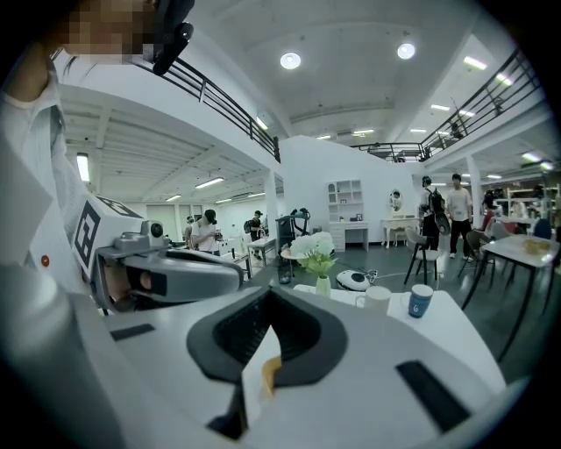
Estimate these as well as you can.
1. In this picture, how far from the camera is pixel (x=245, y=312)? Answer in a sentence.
The distance between the lens and pixel (x=245, y=312) is 7.5 centimetres.
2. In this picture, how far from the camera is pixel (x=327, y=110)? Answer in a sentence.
The distance between the lens and pixel (x=327, y=110) is 386.9 centimetres.
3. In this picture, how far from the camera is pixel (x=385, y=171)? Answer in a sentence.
The distance between the lens and pixel (x=385, y=171) is 292.4 centimetres.
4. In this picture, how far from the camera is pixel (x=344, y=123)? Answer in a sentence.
The distance between the lens and pixel (x=344, y=123) is 405.6 centimetres.
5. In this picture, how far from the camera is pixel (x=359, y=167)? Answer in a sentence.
The distance between the lens and pixel (x=359, y=167) is 312.9 centimetres.
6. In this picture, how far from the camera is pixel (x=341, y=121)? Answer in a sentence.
The distance between the lens and pixel (x=341, y=121) is 405.6 centimetres.
